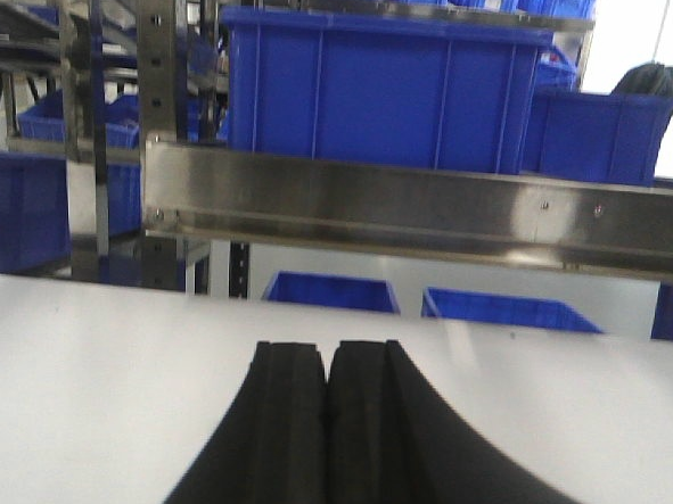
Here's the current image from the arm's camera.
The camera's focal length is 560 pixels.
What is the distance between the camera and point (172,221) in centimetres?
approximately 63.9 cm

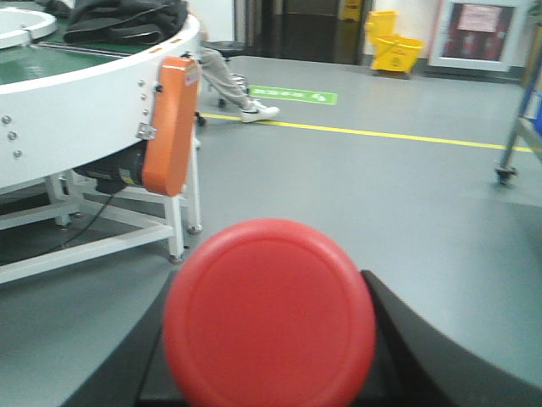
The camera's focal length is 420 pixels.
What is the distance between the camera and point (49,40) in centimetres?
approximately 154.7 cm

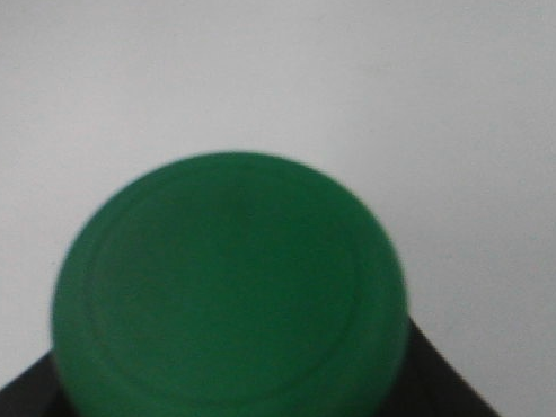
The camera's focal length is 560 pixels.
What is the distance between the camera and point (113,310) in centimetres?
approximately 6.7 cm

